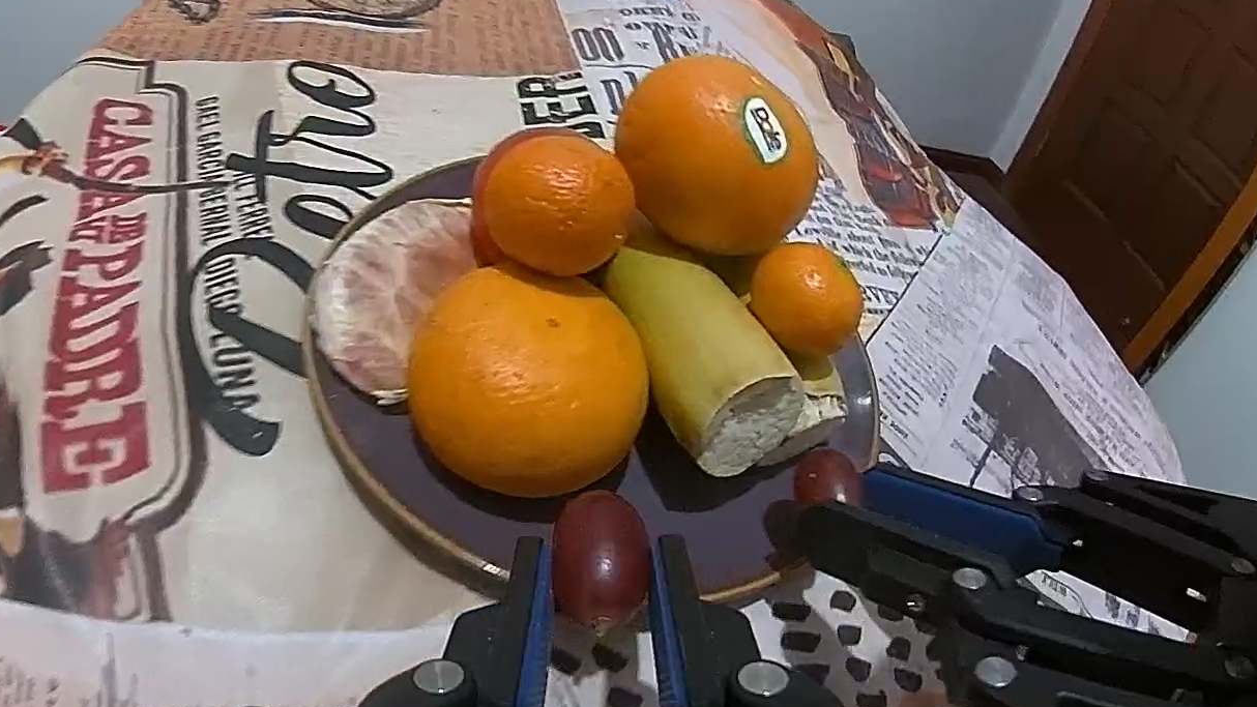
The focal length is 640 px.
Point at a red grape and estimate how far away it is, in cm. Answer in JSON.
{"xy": [602, 571], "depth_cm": 11.7}
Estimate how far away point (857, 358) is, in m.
0.223
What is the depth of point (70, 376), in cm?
15.2
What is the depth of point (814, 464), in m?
0.157
